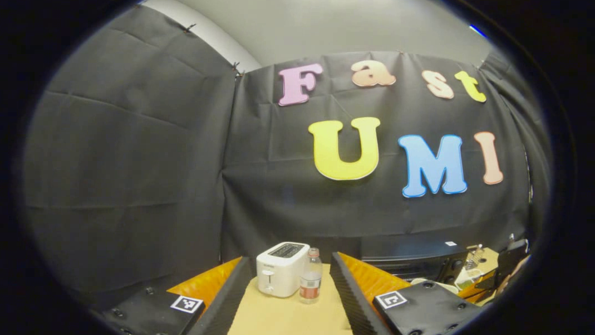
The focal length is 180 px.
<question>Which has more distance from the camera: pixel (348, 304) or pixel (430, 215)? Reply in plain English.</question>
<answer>Of pixel (430, 215) and pixel (348, 304), the camera is farther from pixel (430, 215).</answer>
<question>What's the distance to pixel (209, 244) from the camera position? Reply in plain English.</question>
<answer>The estimated depth of pixel (209, 244) from the camera is 72.8cm.</answer>
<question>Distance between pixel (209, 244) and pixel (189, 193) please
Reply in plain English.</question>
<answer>The distance separating pixel (209, 244) and pixel (189, 193) is roughly 30.9cm.</answer>
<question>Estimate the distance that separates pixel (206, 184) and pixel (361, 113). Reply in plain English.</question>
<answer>Measured point to point, pixel (206, 184) and pixel (361, 113) are 89.2cm apart.</answer>
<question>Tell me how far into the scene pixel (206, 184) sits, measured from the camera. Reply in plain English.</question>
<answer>The camera sees pixel (206, 184) at a depth of 81.1cm.</answer>
